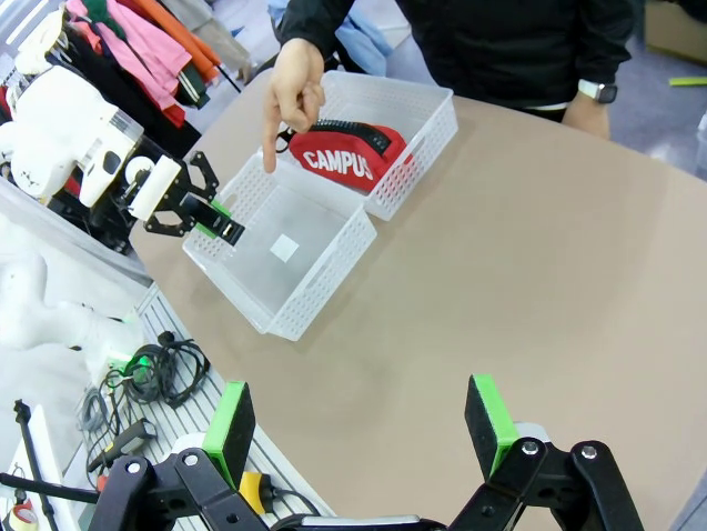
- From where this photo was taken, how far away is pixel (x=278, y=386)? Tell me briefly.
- Estimated at 53.4 cm.
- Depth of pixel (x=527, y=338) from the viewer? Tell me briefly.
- Estimated at 41.1 cm.
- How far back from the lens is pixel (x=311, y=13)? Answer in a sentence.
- It's 46.5 cm away.
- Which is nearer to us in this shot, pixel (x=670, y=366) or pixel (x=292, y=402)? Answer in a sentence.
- Pretty sure it's pixel (x=670, y=366).
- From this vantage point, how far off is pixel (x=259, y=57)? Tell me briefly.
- Around 296.8 cm.
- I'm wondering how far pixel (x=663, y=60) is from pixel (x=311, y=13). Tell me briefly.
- Somewhere around 204.9 cm.
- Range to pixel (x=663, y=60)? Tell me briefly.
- Roughly 143.7 cm from the viewpoint.
